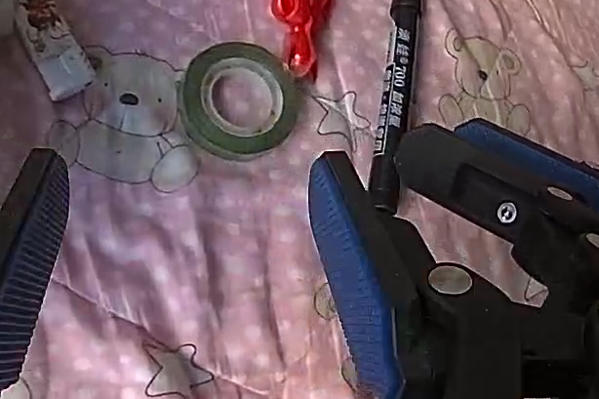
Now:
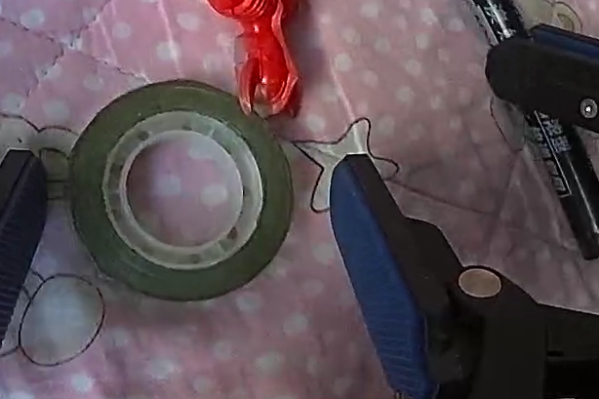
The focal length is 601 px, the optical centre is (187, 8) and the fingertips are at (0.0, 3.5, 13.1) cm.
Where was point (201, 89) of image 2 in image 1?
[260, 51]
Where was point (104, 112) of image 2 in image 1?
[204, 52]
